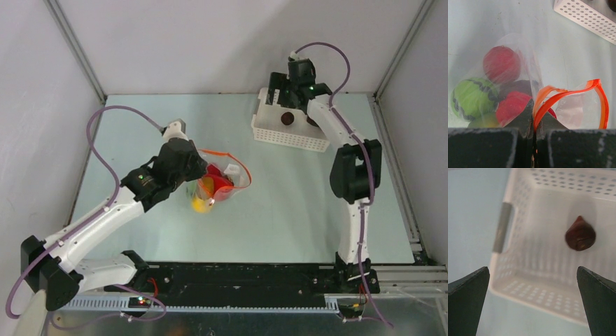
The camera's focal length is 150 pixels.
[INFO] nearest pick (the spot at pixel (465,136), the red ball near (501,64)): spot at pixel (465,136)
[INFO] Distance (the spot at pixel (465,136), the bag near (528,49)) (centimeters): 35.5
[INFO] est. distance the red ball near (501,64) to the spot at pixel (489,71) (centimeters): 3.0
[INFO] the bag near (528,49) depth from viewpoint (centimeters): 37.6
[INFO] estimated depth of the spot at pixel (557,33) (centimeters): 41.5
